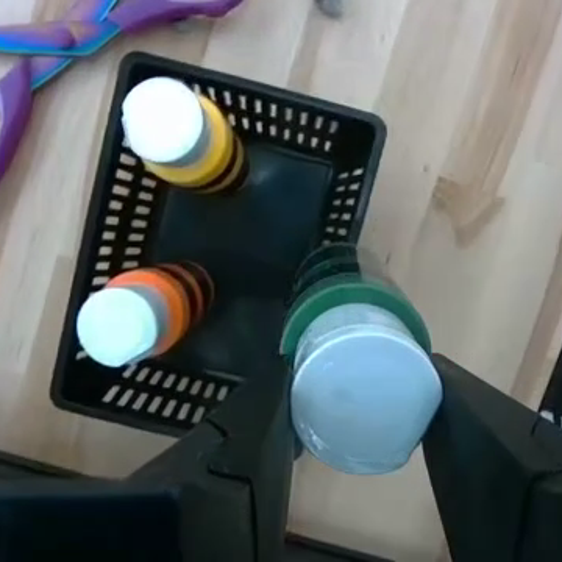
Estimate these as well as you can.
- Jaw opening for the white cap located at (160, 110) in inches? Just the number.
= 1.0
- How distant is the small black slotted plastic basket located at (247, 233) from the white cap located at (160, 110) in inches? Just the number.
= 4.2
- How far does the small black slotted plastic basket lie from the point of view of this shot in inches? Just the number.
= 10.3
